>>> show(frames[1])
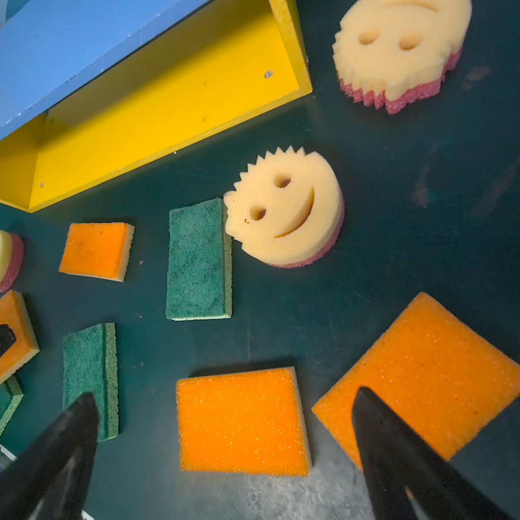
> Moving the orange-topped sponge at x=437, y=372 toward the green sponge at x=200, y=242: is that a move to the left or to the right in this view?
Left.
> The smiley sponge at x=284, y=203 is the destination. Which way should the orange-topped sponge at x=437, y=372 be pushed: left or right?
Left.
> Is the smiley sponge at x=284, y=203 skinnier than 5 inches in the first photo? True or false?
True.
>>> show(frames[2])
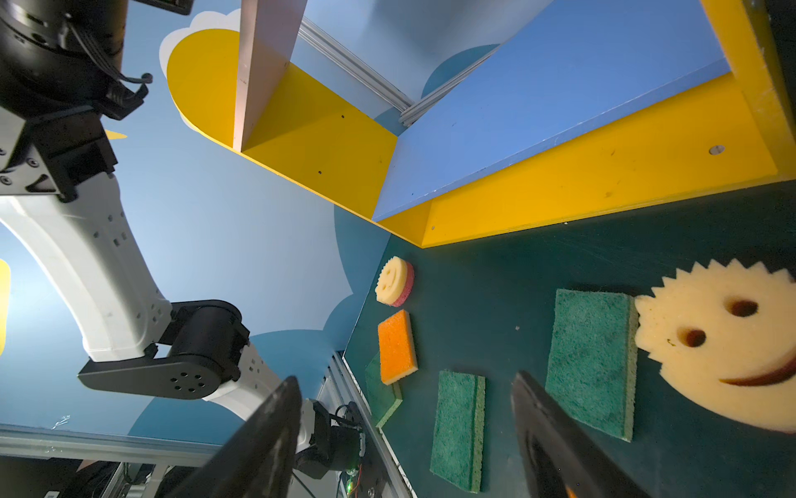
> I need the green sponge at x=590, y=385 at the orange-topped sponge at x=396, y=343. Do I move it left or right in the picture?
Left.
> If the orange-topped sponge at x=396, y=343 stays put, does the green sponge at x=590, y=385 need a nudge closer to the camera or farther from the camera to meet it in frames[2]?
Farther.
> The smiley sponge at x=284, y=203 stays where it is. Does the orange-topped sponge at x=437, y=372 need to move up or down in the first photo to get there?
Up.
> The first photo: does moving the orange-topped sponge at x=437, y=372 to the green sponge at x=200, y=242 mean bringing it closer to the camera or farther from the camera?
Farther.
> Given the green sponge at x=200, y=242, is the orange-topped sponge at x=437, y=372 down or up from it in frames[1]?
Down.
